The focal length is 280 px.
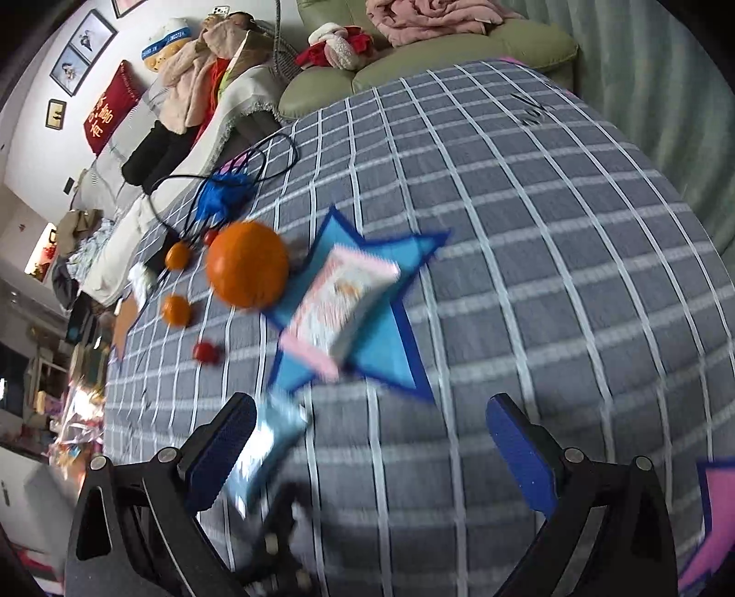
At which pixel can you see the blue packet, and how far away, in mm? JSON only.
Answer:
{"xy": [266, 450], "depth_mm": 153}

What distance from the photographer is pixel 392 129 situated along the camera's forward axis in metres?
0.25

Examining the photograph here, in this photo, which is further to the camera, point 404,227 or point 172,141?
point 172,141

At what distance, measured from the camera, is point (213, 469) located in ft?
0.23

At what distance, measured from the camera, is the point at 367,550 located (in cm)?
11.8

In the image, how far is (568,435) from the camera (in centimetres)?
10.6

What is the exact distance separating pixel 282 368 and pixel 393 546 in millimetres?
136

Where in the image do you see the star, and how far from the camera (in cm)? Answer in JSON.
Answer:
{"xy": [391, 348], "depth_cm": 16.3}

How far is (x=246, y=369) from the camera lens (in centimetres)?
20.0

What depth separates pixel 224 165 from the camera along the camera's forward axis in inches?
13.91

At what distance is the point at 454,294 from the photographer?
0.16 metres

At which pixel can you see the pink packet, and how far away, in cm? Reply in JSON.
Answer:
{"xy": [340, 302], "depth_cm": 16.8}

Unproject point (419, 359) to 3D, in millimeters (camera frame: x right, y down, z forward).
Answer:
(27, 25, 154)

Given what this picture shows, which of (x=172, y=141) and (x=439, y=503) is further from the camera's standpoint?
(x=172, y=141)

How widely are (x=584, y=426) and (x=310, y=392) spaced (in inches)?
6.30

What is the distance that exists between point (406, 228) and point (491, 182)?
0.08 metres

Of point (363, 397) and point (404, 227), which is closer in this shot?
point (363, 397)

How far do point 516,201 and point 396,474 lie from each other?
18.9cm

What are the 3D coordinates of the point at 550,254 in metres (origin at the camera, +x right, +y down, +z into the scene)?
(0.110, -0.036, 0.145)

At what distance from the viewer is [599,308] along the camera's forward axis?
122mm
